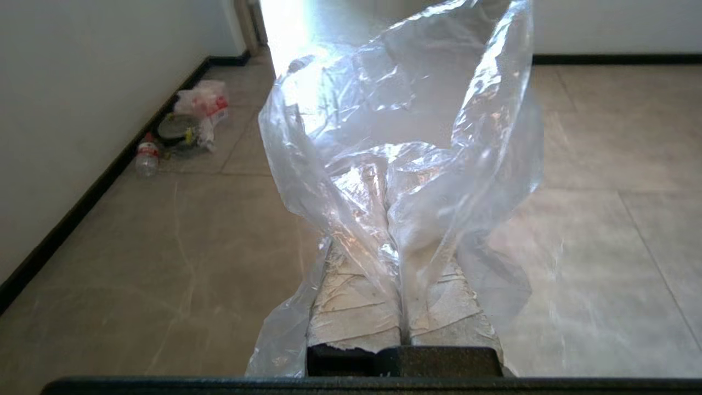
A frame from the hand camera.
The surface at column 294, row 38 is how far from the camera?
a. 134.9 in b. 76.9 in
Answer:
b. 76.9 in
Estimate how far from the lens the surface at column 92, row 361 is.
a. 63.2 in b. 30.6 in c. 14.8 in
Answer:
b. 30.6 in
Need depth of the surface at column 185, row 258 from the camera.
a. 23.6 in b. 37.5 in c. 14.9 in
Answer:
b. 37.5 in
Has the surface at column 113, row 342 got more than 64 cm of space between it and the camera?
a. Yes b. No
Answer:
a. Yes
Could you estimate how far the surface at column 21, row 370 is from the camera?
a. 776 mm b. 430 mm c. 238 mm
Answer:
a. 776 mm
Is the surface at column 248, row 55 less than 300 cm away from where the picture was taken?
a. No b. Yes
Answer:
b. Yes
